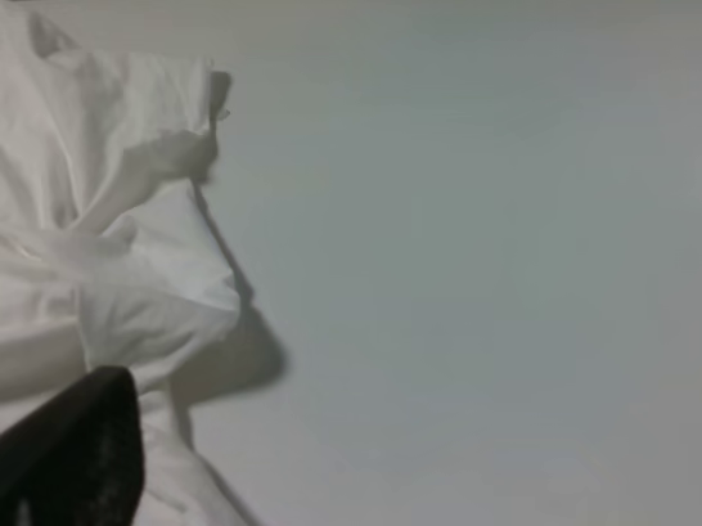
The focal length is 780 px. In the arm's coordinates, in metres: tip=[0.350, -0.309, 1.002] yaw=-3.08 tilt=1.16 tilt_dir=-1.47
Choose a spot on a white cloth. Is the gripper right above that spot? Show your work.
White cloth: pixel (109, 291)
Where the gripper would land: below the picture
Offset right in the picture ≈ -0.164 m
Offset up in the picture ≈ 0.188 m
Picture right, in the arm's axes = (cos(yaw), sin(yaw)) = (cos(-3.08), sin(-3.08)) = (-0.998, -0.062)
Picture up, in the arm's axes = (-sin(yaw), cos(yaw)) = (0.062, -0.998)
Move = offset right × picture right + offset up × picture up = -0.164 × (-0.998, -0.062) + 0.188 × (0.062, -0.998) = (0.175, -0.177) m
Target = tip + move = (0.350, -0.309) + (0.175, -0.177) = (0.525, -0.486) m
Length of the move = √(0.175² + (-0.177)²) = 0.249 m
Lined up (within 0.02 m)? 0.249 ≥ 0.02, so no
